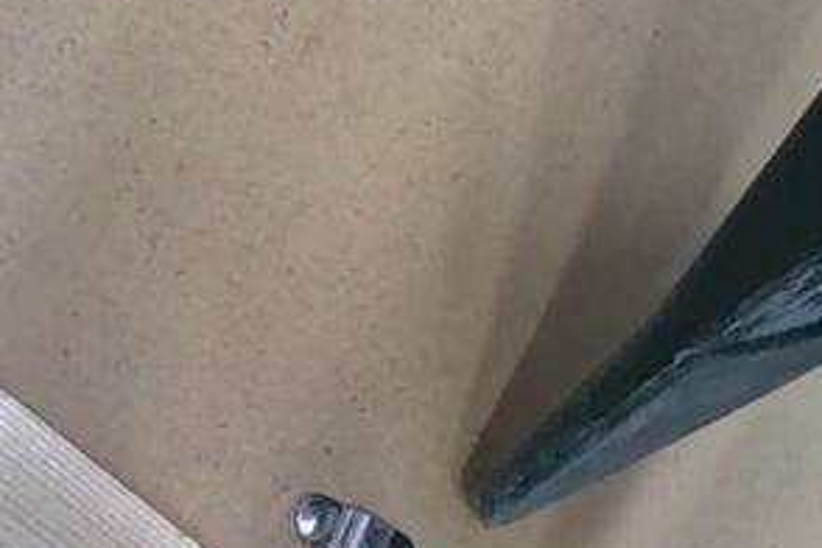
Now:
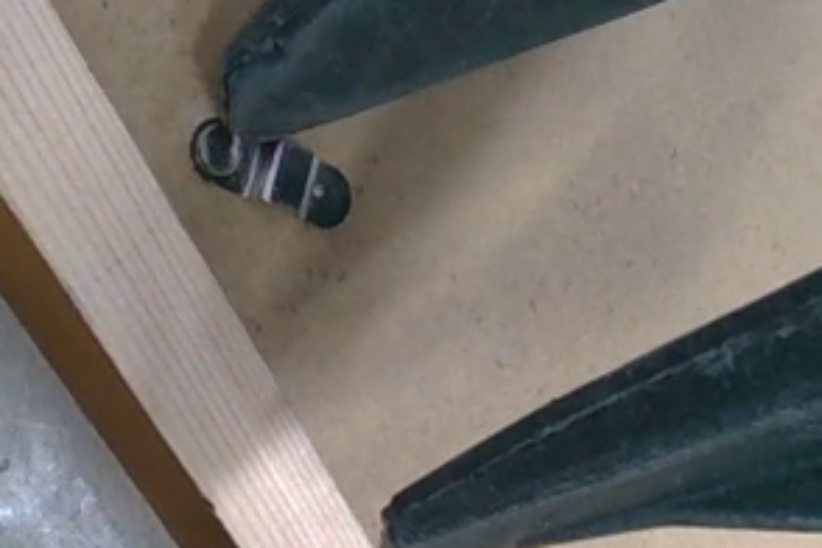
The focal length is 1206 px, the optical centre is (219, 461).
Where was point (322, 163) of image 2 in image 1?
moved
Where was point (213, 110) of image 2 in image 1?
moved
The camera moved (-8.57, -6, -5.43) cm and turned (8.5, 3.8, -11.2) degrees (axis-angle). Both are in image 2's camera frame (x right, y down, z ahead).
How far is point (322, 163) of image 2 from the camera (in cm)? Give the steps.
Match in image 1: it moved, so can't triangulate
Estimated depth ≈ 14.6 cm
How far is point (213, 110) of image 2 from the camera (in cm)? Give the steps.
Match in image 1: it moved, so can't triangulate
Estimated depth ≈ 13.8 cm
